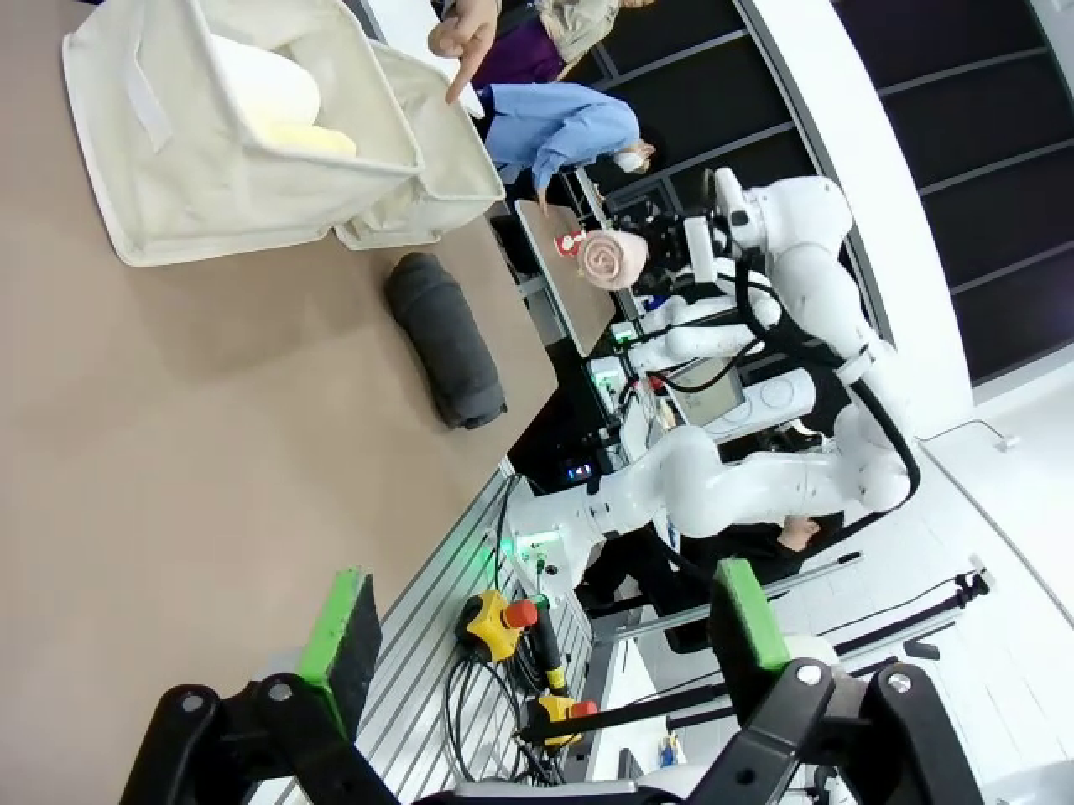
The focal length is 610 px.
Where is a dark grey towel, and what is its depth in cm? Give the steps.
Location: (427, 301)
Edges: (406, 257), (484, 423)
Size in pixels = √((484 − 406)² + (423 − 257)²) = 183 px
Real size ≈ 20.9 cm
Depth = focal length × real size / size in pixels = 610 × 20.9 / 183 = 69.7 cm
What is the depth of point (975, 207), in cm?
325.4
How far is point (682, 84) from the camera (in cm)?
365.6
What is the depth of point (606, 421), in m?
2.120
